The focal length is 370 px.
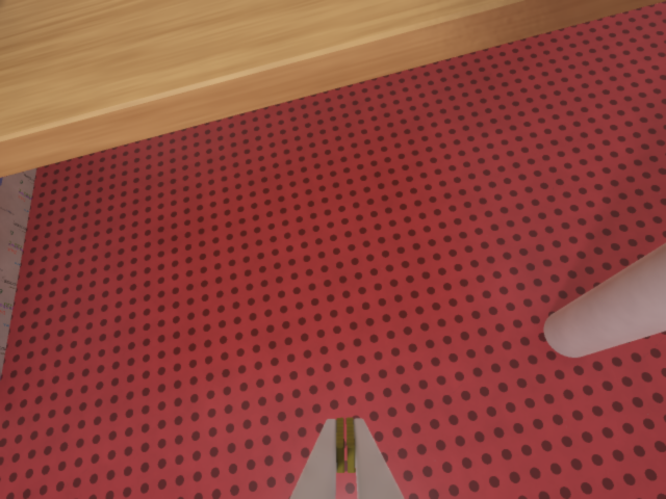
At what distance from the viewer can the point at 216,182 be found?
0.994 meters

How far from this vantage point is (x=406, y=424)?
70.1 cm

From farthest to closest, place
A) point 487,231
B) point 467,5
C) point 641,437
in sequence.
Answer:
1. point 487,231
2. point 641,437
3. point 467,5

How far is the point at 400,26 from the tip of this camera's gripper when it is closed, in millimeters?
210

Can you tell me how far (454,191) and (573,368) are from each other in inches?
17.12

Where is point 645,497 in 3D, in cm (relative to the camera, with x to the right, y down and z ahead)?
(50.9, 40.4, 61.0)

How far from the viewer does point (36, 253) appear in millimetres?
984

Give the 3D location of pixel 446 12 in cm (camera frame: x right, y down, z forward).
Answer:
(6.5, -13.5, 21.3)

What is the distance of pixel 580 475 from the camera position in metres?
0.633

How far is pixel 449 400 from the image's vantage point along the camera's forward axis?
2.320 ft

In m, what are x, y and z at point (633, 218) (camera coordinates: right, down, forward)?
(0.639, -0.065, 0.797)

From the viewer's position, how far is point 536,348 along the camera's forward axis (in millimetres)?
722

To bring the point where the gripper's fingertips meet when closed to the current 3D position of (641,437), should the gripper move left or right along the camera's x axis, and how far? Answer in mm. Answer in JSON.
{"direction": "right", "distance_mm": 525}

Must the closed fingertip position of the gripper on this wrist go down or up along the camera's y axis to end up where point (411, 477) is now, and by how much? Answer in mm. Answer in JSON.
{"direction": "down", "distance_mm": 343}

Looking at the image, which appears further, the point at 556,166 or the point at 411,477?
the point at 556,166

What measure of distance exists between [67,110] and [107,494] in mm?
798

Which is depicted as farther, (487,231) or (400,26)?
(487,231)

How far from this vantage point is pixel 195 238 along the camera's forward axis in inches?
36.71

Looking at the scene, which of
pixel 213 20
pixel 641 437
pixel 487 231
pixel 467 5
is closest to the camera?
pixel 467 5

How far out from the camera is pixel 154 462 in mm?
737

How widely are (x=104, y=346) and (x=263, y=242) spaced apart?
42.7 centimetres

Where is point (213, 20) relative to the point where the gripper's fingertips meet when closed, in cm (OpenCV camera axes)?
(-8.1, -21.0, 11.0)

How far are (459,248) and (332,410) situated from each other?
431 millimetres

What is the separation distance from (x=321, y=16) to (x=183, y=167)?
0.902 metres

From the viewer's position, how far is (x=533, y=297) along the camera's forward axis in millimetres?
761

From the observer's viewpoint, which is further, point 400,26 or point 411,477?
point 411,477

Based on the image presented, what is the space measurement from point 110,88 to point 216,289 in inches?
26.82
